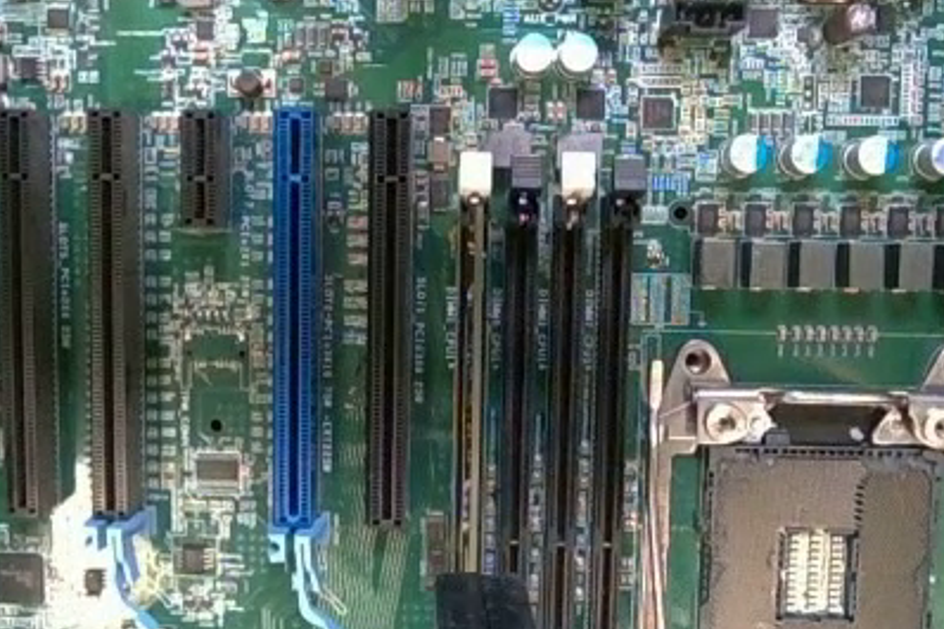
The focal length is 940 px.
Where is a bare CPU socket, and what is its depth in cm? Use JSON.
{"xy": [809, 561], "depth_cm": 20.4}
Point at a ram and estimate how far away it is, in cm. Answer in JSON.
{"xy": [468, 399], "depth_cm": 20.5}
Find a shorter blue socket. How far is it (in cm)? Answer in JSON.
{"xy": [297, 326], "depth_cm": 20.2}
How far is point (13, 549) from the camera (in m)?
0.215
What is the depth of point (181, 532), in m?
0.213
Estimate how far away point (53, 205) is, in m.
0.207
